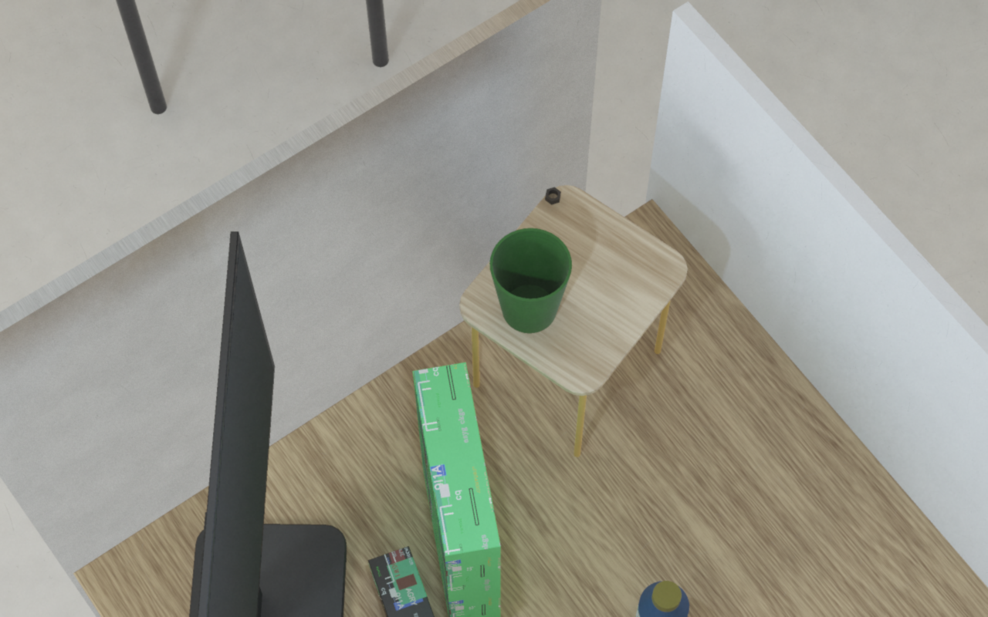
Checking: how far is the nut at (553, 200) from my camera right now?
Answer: 6.7 ft
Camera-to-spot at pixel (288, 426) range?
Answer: 8.4 ft
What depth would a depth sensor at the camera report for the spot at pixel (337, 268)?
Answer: 7.4 ft
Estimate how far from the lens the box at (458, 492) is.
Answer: 6.0 ft
